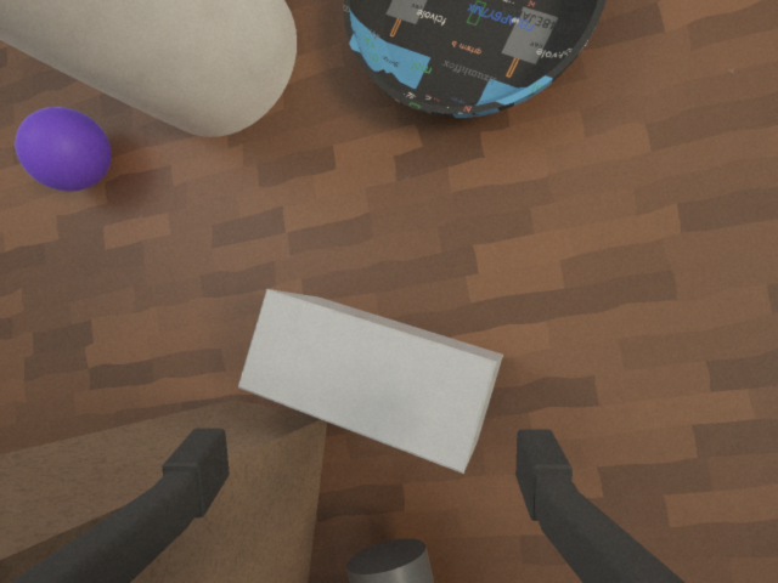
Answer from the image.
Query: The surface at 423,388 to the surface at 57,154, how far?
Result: 20 centimeters.
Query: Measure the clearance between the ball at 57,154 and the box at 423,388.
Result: 13 centimeters.
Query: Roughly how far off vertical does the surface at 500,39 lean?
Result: 90 deg.
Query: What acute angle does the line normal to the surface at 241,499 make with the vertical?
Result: 90 deg.
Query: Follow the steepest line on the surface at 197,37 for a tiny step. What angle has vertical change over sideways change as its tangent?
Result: 87 deg.
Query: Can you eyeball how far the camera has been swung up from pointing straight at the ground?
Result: 15 deg.
